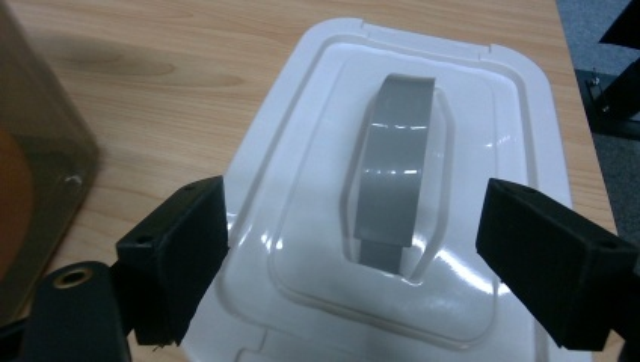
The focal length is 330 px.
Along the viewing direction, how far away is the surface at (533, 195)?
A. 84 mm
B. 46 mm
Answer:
A.
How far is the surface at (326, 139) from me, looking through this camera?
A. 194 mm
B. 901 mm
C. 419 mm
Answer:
A.
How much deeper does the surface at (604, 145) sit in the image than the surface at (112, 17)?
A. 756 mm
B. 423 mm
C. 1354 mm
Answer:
A.
